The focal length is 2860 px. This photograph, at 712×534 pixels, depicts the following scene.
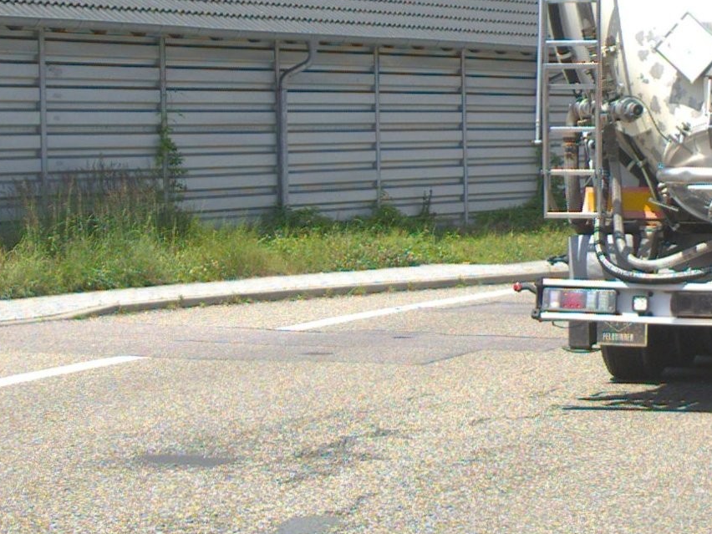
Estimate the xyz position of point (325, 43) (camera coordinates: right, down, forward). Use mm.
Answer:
(-380, -2761, 35543)

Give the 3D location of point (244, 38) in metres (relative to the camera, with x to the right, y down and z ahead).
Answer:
(-1.30, -2.64, 33.35)

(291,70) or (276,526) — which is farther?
(291,70)

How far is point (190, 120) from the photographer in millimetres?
32549

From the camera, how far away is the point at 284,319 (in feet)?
85.6

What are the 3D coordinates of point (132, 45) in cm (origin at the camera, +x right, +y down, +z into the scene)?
(-246, -242, 3145)

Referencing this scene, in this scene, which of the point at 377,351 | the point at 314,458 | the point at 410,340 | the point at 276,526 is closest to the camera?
the point at 276,526

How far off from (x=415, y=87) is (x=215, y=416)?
69.2 ft

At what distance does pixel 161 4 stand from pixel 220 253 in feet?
9.69

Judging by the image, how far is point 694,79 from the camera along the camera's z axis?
1686 cm

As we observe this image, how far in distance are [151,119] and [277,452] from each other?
17137 mm

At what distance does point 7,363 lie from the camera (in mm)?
20970

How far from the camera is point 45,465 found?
1431 cm

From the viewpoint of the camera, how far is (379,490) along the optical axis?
1342 cm

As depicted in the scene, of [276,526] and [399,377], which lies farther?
[399,377]

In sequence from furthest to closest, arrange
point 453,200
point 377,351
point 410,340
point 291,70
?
point 453,200
point 291,70
point 410,340
point 377,351

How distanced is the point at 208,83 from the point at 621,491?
2009 centimetres

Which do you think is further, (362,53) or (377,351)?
(362,53)

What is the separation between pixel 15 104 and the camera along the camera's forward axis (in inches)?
1164

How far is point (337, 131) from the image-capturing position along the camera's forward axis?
35823 millimetres

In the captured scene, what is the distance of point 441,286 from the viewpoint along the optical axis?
101 feet

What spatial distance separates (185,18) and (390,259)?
151 inches

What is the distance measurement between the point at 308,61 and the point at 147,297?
8.51m
